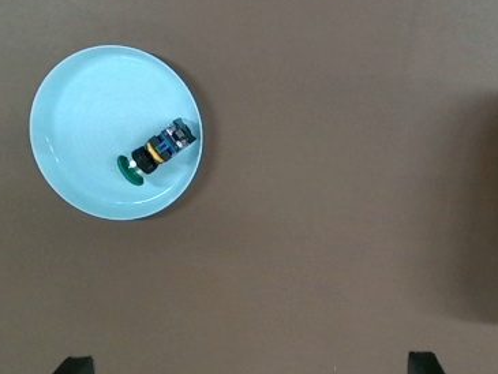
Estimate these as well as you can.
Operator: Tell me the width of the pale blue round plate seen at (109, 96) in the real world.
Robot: 18.2 cm.
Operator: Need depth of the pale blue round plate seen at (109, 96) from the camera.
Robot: 56.4 cm.
